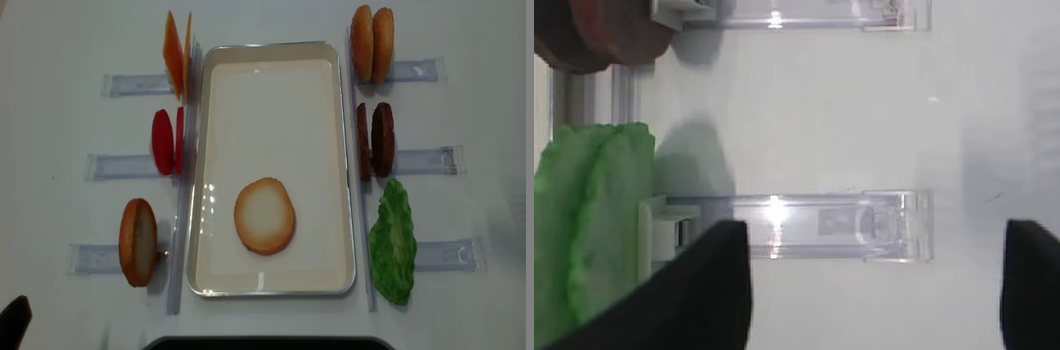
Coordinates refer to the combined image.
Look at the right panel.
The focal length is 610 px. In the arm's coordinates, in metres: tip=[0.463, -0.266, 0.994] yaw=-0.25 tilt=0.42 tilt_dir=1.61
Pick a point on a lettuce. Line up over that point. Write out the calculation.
Lettuce: pixel (578, 231)
Going straight down, the gripper lands at: (921, 190)
Offset right in the image ≈ -0.130 m
Offset up in the image ≈ -0.011 m
Image right, in the arm's axes = (cos(yaw), sin(yaw)) = (cos(-0.25), sin(-0.25)) = (0.969, -0.247)
Image up, in the arm's axes = (-sin(yaw), cos(yaw)) = (0.247, 0.969)
Move = offset right × image right + offset up × image up = -0.130 × (0.969, -0.247) + (-0.011) × (0.247, 0.969) = (-0.129, 0.021) m
Target = tip + move = (0.463, -0.266) + (-0.129, 0.021) = (0.334, -0.245) m
Distance to move = √((-0.129)² + 0.021²) = 0.131 m
Lined up to begin with (within 0.02 m)? 0.131 ≥ 0.02, so no
